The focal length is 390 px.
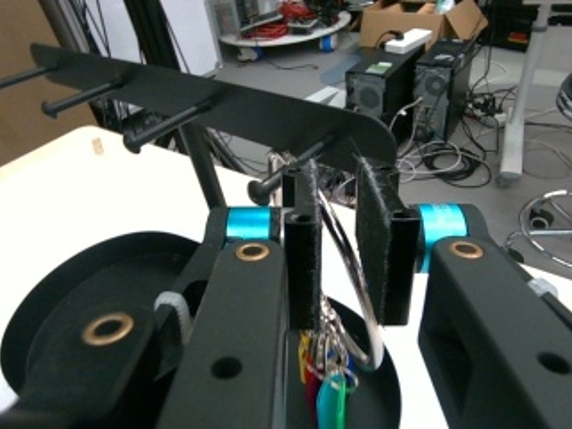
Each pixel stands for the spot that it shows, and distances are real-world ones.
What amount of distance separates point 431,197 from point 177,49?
0.999 metres

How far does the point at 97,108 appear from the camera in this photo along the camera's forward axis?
1.860 metres

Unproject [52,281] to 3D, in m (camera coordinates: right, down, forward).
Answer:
(-0.193, 0.056, 0.331)

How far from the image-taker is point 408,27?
207.5cm

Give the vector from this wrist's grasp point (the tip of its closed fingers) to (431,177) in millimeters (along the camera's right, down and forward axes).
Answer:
(537, -145, 1330)

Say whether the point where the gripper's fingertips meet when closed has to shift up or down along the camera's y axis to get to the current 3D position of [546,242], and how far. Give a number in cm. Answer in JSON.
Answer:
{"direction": "down", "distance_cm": 7.5}

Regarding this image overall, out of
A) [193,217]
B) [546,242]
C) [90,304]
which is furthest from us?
[546,242]

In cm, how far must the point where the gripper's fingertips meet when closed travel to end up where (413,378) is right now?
18.2

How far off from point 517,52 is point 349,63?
997mm

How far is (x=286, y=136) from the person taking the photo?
15.4 centimetres

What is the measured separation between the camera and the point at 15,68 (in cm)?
155.6

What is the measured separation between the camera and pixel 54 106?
188 mm

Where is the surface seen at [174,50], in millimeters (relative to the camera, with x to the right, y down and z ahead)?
(-366, -539, 1295)

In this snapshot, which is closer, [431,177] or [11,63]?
[431,177]

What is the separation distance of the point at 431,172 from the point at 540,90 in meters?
0.919

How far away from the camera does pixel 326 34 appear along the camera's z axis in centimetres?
255.1

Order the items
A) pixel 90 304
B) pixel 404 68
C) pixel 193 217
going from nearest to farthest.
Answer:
1. pixel 90 304
2. pixel 193 217
3. pixel 404 68

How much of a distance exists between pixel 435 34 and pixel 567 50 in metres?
0.826

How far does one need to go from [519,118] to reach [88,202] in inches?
61.38

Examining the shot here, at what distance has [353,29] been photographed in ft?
9.207

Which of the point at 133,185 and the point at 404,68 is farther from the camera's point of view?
the point at 404,68

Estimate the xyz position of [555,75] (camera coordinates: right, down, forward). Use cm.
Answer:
(132.3, -68.1, 183.0)

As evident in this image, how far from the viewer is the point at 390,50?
4.873 ft

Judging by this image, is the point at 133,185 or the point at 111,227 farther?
the point at 133,185

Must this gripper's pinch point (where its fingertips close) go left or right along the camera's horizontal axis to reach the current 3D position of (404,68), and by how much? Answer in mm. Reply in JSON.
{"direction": "right", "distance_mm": 431}

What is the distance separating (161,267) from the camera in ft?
1.164

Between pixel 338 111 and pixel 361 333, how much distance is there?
6.65 inches
